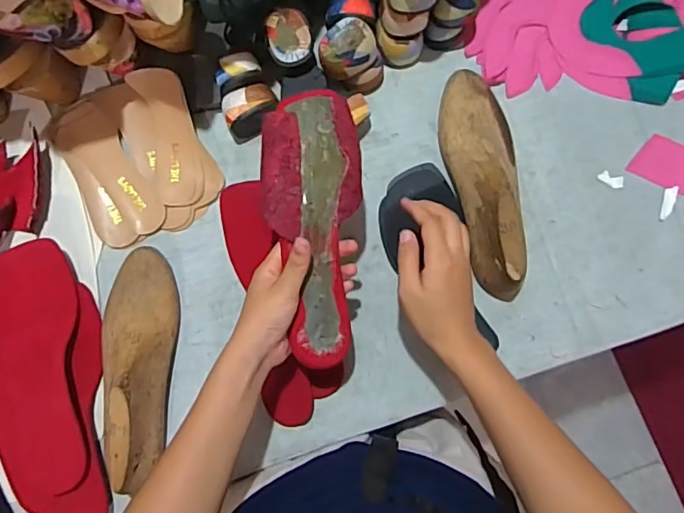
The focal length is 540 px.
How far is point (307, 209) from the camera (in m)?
0.462
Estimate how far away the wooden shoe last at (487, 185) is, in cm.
56.0
